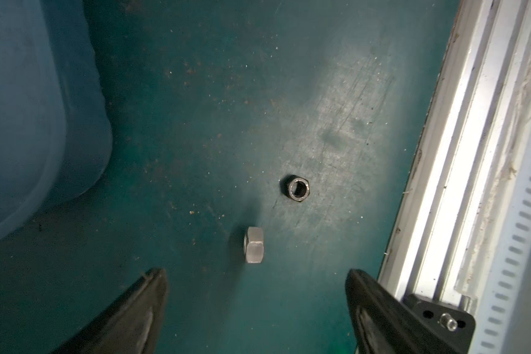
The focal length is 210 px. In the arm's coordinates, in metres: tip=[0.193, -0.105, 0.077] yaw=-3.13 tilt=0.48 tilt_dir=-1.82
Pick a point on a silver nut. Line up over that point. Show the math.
Silver nut: at (254, 249)
Where the gripper would land: (247, 242)
Gap right in the picture ≈ 0.004 m
Gap up in the picture ≈ -0.005 m
Picture right, in the arm's axes = (cos(yaw), sin(yaw)) = (cos(-3.13), sin(-3.13)) = (-1.000, -0.012)
Picture up, in the arm's axes = (-sin(yaw), cos(yaw)) = (0.012, -1.000)
Move = gap right × picture right + gap up × picture up = 0.004 × (-1.000, -0.012) + (-0.005) × (0.012, -1.000) = (-0.004, 0.005) m
Goal = tip + move = (0.193, -0.105) + (-0.004, 0.005) = (0.189, -0.100) m
Length of the move = √((-0.004)² + 0.005²) = 0.006 m
Lined up already (within 0.02 m)? 0.006 < 0.02, so yes
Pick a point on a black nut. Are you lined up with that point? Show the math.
Black nut: at (296, 189)
Where the gripper would land: (247, 242)
Gap right in the picture ≈ 0.041 m
Gap up in the picture ≈ 0.031 m
Picture right, in the arm's axes = (cos(yaw), sin(yaw)) = (cos(-3.13), sin(-3.13)) = (-1.000, -0.012)
Picture up, in the arm's axes = (-sin(yaw), cos(yaw)) = (0.012, -1.000)
Move = gap right × picture right + gap up × picture up = 0.041 × (-1.000, -0.012) + 0.031 × (0.012, -1.000) = (-0.041, -0.031) m
Goal = tip + move = (0.193, -0.105) + (-0.041, -0.031) = (0.152, -0.136) m
Length of the move = √((-0.041)² + (-0.031)²) = 0.051 m
Lined up (within 0.02 m)? 0.051 ≥ 0.02, so no
